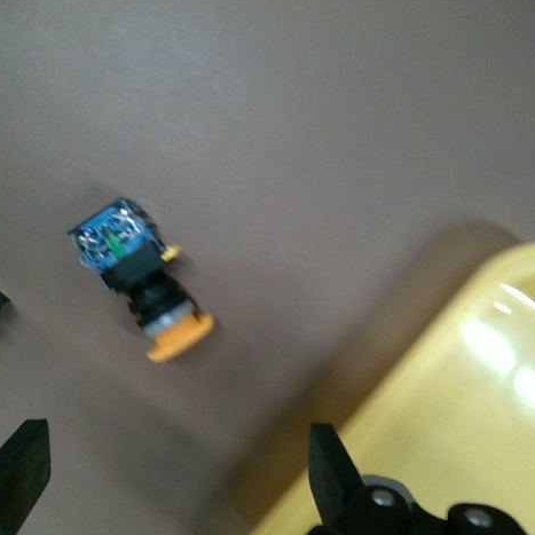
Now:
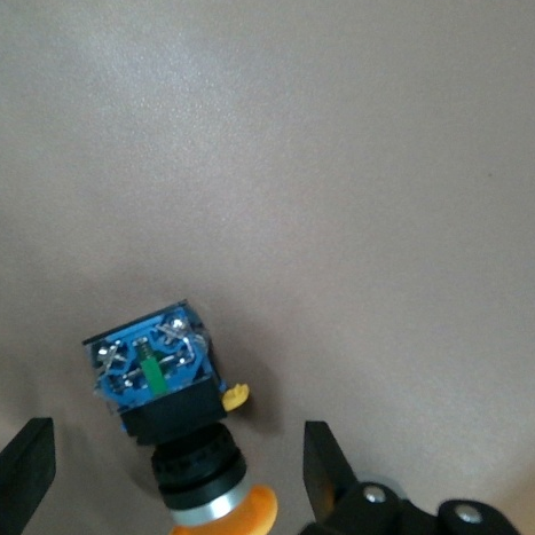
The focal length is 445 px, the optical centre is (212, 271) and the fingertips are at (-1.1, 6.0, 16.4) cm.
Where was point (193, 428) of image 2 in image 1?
[145, 275]
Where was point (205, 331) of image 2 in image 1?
[148, 217]
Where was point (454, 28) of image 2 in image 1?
out of view
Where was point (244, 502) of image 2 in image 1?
[188, 318]
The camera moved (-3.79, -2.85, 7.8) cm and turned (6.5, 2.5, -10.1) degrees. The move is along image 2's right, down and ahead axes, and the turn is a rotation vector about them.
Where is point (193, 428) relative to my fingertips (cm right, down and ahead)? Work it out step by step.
Match in image 1: (145, 275)
Lens distortion: small
With the camera's turn undone = (145, 275) rotated by (-6.5, -2.5, 10.1) degrees = (120, 312)
Disparity in y = 312 - 428 = -116 px
Pixels from centre = 312 - 271 = 41 px
Depth = (focal length * move down - pixels from centre * move ahead) / disparity = (445 * (-2.85) - 41 * 7.8) / (-116) = (-1268.25 - 319.8) / (-116) = -1588.05 / (-116) = 13.7 cm
Right of the camera = (x - centre x) * depth / focal length = (193 - 212) * 13.7 / 445 = -0.6 cm
Down from the camera = (y - centre y) * depth / focal length = (428 - 271) * 13.7 / 445 = 4.8 cm
Offset = (right, down, depth) - fingertips = (-0.6, 4.8, 13.7) - (-1.1, 6.0, 16.4) = (0.5, -1.2, -2.7) cm
If I closed now, would that point be between the fingertips? maybe
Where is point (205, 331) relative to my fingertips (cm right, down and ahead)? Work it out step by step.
Match in image 1: (148, 217)
Lens distortion: small
With the camera's turn undone = (148, 217) rotated by (-6.5, -2.5, 10.1) degrees = (135, 255)
Disparity in y = 255 - 331 = -76 px
Pixels from centre = 255 - 271 = -16 px
Depth = (focal length * move down - pixels from centre * move ahead) / disparity = (445 * (-2.85) - (-16) * 7.8) / (-76) = (-1268.25 - (-124.8)) / (-76) = -1143.45 / (-76) = 15.0 cm
Right of the camera = (x - centre x) * depth / focal length = (205 - 212) * 15.0 / 445 = -0.2 cm
Down from the camera = (y - centre y) * depth / focal length = (331 - 271) * 15.0 / 445 = 2.0 cm
Offset = (right, down, depth) - fingertips = (-0.2, 2.0, 15.0) - (-1.1, 6.0, 16.4) = (0.9, -4.0, -1.4) cm
If I closed now, would that point be between the fingertips? no
